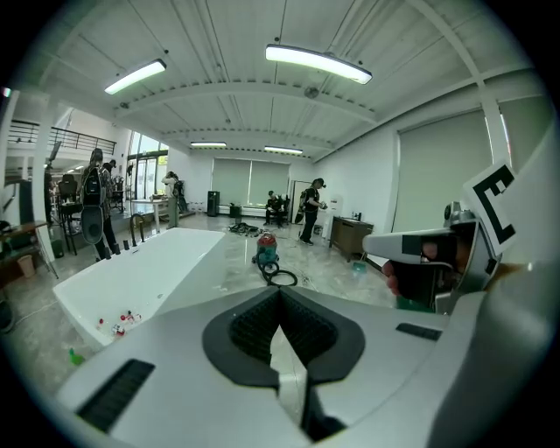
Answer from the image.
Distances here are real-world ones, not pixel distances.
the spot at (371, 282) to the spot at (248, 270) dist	1.93 metres
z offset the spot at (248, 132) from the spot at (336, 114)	1.24 metres
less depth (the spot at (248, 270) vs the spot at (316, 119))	The spot at (248, 270)
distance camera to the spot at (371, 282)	1.74 metres
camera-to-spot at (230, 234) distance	3.33 metres
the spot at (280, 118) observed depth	2.83 metres
